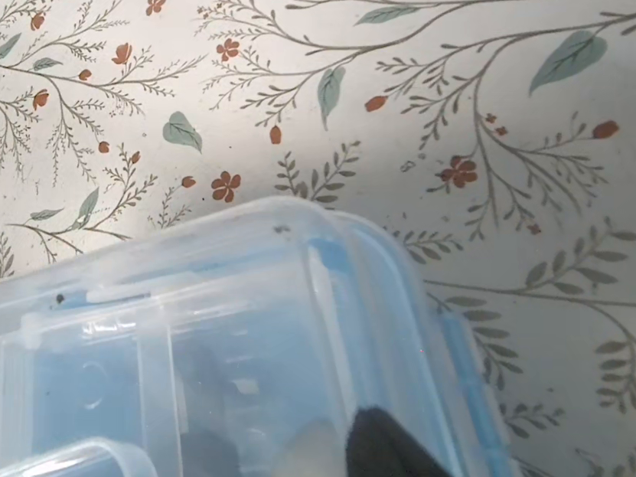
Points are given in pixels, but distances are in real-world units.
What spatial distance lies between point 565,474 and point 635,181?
0.10 metres

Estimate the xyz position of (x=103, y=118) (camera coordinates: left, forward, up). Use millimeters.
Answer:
(137, 310, 72)

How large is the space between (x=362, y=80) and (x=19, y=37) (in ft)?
0.92

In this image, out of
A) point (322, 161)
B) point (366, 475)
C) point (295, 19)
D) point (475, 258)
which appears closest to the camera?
point (366, 475)

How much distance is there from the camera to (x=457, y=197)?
9.74 inches

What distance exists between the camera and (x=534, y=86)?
9.86 inches

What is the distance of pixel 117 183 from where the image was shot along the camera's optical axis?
0.968 ft

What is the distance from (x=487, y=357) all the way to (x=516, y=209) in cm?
5.5

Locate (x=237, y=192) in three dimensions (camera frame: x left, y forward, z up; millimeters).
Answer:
(42, 274, 22)

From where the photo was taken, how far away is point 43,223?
0.30m

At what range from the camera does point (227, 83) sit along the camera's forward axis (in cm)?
29.1

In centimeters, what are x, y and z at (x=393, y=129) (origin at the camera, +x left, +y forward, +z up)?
(-3.2, 26.1, 4.9)

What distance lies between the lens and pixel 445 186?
25.0cm

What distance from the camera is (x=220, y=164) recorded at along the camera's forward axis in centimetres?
28.0

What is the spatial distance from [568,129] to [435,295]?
81mm

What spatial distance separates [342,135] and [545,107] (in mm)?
80

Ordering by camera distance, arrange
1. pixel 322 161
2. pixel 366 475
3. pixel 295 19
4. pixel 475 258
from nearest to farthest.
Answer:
pixel 366 475, pixel 475 258, pixel 322 161, pixel 295 19

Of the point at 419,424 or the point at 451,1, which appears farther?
the point at 451,1

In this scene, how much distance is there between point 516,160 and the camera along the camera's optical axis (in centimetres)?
24.6

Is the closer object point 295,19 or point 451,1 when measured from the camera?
point 451,1

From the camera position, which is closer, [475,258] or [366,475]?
[366,475]

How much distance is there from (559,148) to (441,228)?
5.2cm

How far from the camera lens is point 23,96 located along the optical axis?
1.104 ft
